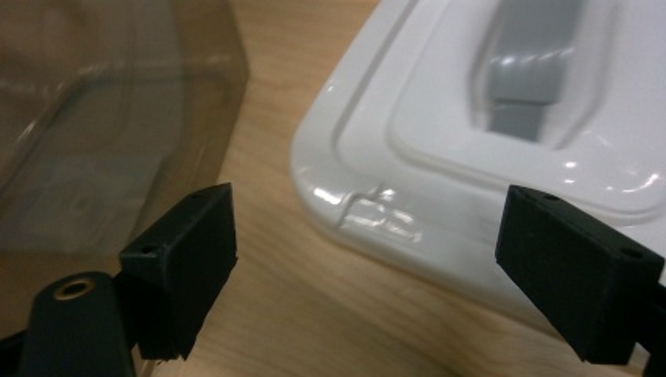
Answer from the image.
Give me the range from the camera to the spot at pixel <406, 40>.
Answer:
7.1 inches
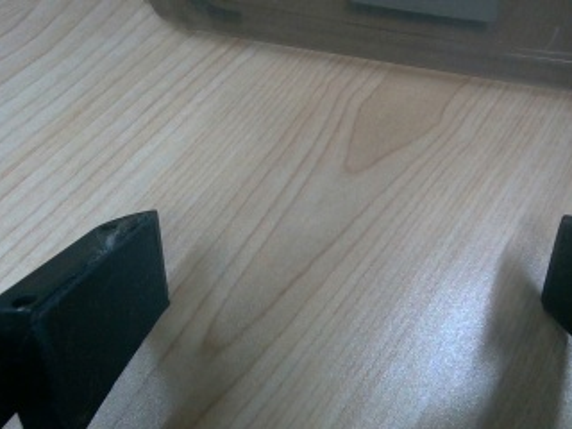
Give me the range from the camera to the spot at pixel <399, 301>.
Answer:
3.7 inches
